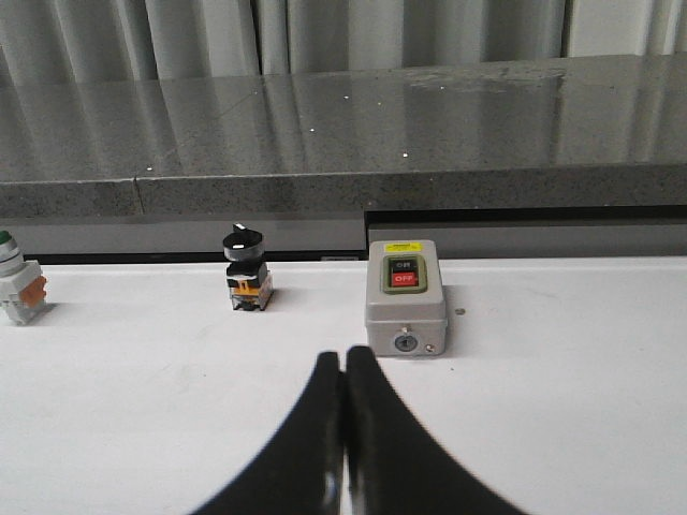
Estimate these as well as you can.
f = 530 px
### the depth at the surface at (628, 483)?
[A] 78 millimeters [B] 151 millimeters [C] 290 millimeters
[C] 290 millimeters

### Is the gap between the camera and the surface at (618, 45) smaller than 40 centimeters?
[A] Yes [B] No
[B] No

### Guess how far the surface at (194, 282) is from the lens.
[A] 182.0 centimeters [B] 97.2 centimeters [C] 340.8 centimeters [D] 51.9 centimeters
[D] 51.9 centimeters

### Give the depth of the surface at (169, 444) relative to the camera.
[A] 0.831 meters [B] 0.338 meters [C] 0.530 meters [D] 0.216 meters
[B] 0.338 meters

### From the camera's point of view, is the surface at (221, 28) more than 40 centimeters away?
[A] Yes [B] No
[A] Yes

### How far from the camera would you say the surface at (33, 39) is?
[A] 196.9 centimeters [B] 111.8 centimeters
[B] 111.8 centimeters

